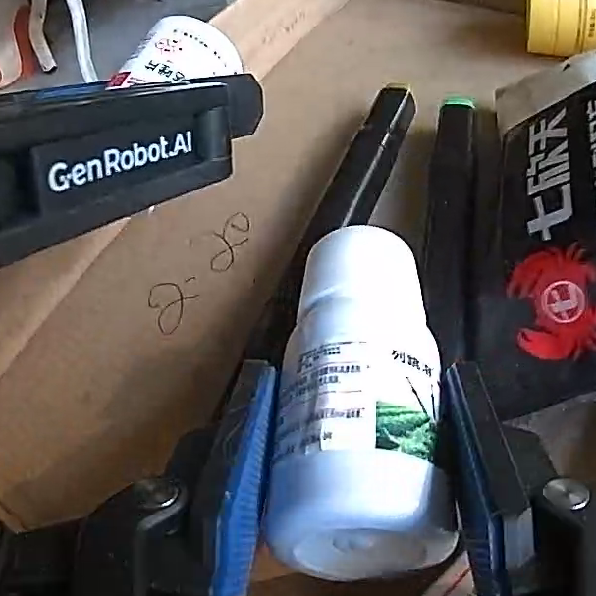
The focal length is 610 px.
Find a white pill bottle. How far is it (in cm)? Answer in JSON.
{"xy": [357, 493], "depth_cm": 8.9}
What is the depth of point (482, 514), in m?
0.076
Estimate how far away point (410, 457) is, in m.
0.094
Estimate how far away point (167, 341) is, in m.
0.174
